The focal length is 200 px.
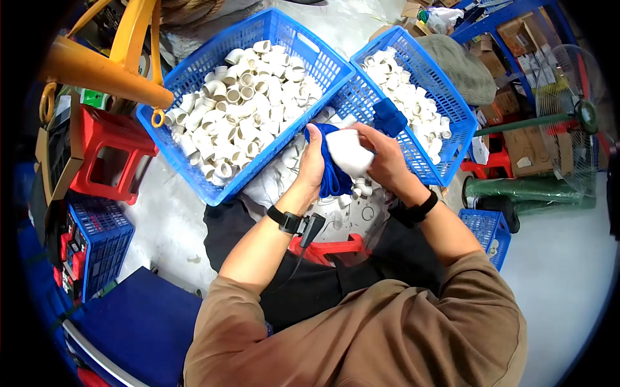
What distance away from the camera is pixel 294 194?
1.157ft

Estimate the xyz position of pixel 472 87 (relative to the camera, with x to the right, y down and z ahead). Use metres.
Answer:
(0.893, -0.612, 0.790)

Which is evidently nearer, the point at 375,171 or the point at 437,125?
the point at 375,171

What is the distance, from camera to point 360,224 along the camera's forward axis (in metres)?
1.119

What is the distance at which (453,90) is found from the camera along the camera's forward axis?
30.89 inches

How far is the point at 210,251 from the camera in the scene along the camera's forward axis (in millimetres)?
409

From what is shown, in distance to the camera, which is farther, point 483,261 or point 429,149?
point 429,149

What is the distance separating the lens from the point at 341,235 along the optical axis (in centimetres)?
109.4

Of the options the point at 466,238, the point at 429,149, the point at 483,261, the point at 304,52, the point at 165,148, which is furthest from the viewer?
the point at 429,149

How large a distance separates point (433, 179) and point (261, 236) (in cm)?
84.0

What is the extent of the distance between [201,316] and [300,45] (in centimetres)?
94.9

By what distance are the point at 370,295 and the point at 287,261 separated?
0.205 meters

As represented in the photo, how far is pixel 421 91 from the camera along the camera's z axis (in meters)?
0.932

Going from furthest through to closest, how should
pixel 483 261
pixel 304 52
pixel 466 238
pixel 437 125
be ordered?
pixel 437 125
pixel 304 52
pixel 466 238
pixel 483 261

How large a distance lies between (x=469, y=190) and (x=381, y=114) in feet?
4.405

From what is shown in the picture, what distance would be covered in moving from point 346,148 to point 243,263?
269 millimetres

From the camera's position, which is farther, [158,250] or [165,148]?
[158,250]

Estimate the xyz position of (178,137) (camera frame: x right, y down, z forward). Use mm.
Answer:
(-565, -212, 623)

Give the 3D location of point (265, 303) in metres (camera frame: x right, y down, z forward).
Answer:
(-0.124, 0.253, 0.382)

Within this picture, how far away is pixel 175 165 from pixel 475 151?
5.709 feet

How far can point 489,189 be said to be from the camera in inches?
50.13

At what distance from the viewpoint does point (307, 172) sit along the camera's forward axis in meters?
0.340

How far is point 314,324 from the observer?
11.50 inches
